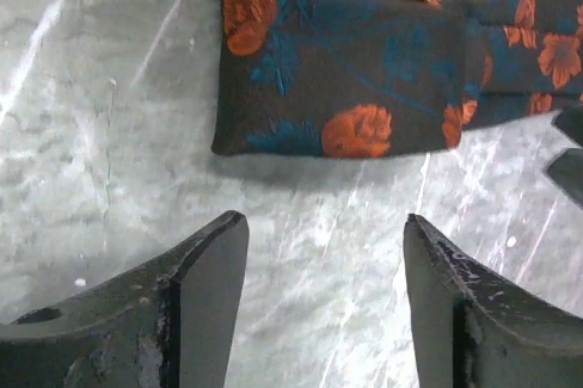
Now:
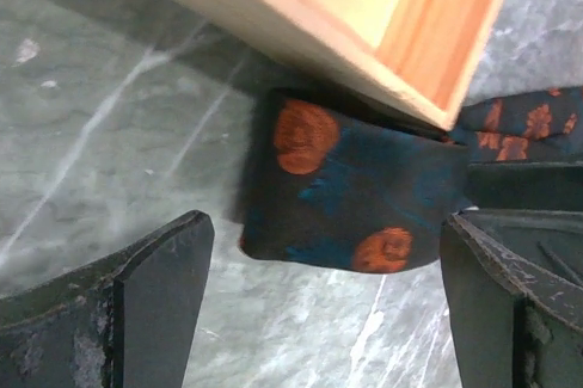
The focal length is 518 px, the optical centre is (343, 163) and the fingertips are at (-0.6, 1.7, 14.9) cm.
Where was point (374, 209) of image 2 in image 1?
[337, 85]
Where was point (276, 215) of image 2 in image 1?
[235, 106]
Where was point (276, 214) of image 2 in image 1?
[235, 104]
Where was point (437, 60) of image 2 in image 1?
out of view
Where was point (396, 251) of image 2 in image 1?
[373, 132]
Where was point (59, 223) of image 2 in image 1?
[25, 134]
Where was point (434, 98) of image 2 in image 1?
out of view
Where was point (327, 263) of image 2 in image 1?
[297, 149]
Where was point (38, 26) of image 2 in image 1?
out of view
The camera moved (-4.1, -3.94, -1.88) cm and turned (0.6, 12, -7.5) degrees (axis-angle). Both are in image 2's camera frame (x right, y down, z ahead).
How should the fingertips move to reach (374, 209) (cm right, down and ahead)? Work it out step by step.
Same point in image 1: (337, 85)
Lens distortion: small
Without the rotation = (337, 85) rotated by (-0.6, -12, 7.5) degrees = (237, 82)
Shift in x = 237 - 374 = -137 px
Pixels from centre = 237 - 343 = -106 px
Depth = (focal length * move right - pixels from centre * move ahead) / shift = (518 * (-4.1) - (-106) * (-1.88)) / (-137) = (-2123.8 - 199.28) / (-137) = -2323.08 / (-137) = 17.0 cm
Right of the camera = (x - centre x) * depth / focal length = (374 - 343) * 17.0 / 518 = 1.0 cm
Down from the camera = (y - centre y) * depth / focal length = (209 - 163) * 17.0 / 518 = 1.5 cm
From the fingertips = (right, down, depth) - fingertips = (1.0, 1.5, 17.0) - (-0.6, 1.7, 14.9) = (1.6, -0.2, 2.1) cm
Between the fingers? maybe
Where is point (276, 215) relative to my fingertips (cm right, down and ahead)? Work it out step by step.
Same point in image 1: (235, 106)
Lens distortion: small
Without the rotation = (235, 106) rotated by (-0.6, -12, 7.5) degrees = (124, 86)
Shift in x = 124 - 276 = -152 px
Pixels from centre = 124 - 343 = -219 px
Depth = (focal length * move right - pixels from centre * move ahead) / shift = (518 * (-4.1) - (-219) * (-1.88)) / (-152) = (-2123.8 - 411.72) / (-152) = -2535.52 / (-152) = 16.7 cm
Right of the camera = (x - centre x) * depth / focal length = (276 - 343) * 16.7 / 518 = -2.2 cm
Down from the camera = (y - centre y) * depth / focal length = (215 - 163) * 16.7 / 518 = 1.7 cm
From the fingertips = (right, down, depth) - fingertips = (-2.2, 1.7, 16.7) - (-0.6, 1.7, 14.9) = (-1.6, 0.0, 1.8) cm
Between the fingers? maybe
